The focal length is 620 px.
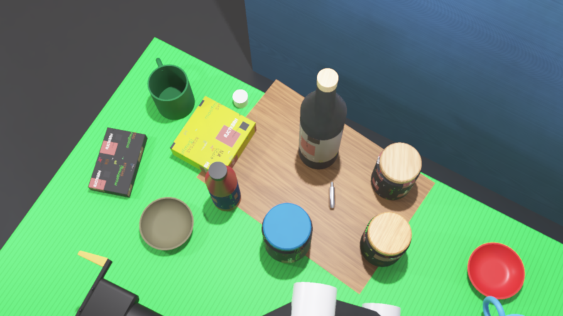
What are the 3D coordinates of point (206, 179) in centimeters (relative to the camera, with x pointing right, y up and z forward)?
(-12.6, -3.6, 103.3)

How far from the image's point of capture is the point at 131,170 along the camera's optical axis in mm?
1144

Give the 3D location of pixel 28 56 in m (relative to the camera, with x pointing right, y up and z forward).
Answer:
(-0.845, 0.339, 2.064)

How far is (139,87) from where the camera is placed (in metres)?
1.23

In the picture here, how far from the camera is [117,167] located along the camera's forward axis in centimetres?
114.7

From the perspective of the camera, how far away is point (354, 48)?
1.58 metres

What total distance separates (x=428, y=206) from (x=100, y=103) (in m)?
1.25

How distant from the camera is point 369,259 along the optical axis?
1.08 m

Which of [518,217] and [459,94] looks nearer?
[459,94]

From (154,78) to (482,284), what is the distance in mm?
701

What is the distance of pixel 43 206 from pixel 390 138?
1.13 m

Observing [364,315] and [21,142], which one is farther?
[21,142]

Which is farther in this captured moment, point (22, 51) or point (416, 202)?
point (22, 51)

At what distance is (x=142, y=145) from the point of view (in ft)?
3.81

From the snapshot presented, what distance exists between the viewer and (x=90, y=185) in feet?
3.72

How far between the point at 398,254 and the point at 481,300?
19.0cm

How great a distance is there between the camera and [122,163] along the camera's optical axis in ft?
3.77
